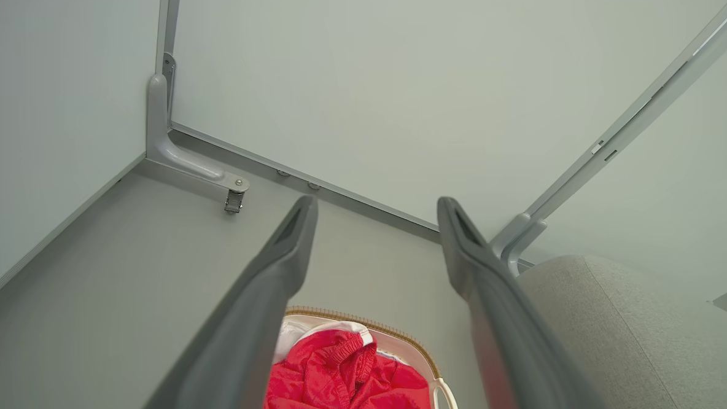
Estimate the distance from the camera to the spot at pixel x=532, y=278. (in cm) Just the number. 64.3
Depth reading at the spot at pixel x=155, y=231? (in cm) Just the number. 59.0
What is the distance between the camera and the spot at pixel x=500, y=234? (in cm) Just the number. 90.3
